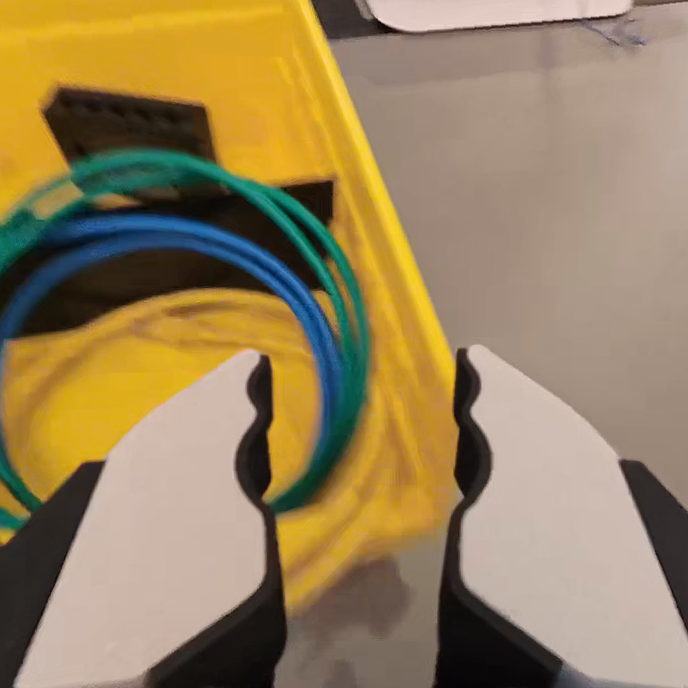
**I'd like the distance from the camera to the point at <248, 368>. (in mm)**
roughly 117mm

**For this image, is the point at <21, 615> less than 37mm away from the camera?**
nope

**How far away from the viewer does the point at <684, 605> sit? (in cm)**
roughly 6.4cm

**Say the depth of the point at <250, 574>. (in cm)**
roughly 7.1cm

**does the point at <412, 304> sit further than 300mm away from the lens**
nope

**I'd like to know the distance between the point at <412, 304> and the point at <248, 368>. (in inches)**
roughly 3.5in

